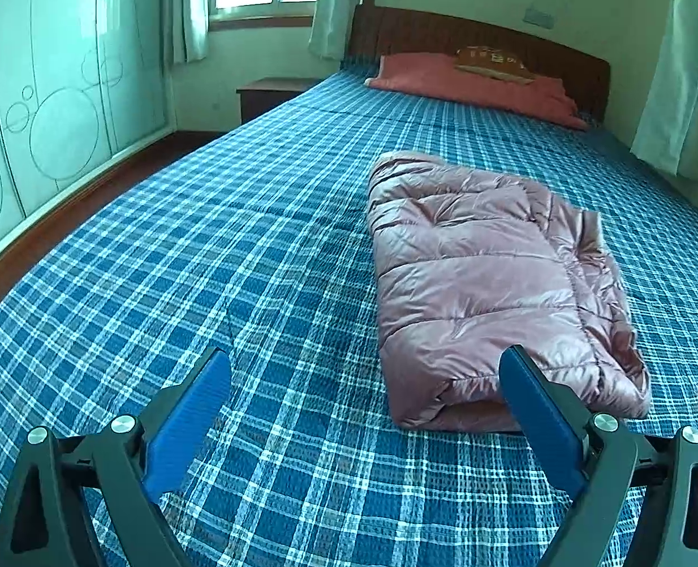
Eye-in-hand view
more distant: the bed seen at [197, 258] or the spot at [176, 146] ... spot at [176, 146]
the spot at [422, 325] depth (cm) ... 24.6
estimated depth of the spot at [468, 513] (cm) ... 19.8
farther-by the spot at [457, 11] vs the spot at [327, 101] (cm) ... 34.8
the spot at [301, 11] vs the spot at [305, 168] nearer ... spot at [305, 168]
